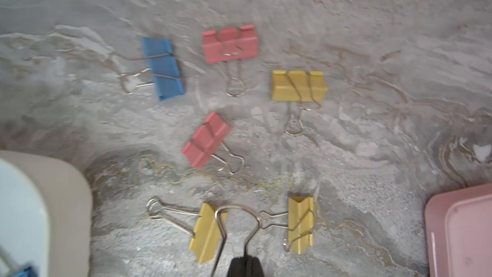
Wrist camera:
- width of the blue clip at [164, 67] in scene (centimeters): 2.5
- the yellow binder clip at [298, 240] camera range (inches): 7.9
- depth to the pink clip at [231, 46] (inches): 7.3
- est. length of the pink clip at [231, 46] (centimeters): 5.1
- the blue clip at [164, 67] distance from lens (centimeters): 19.1
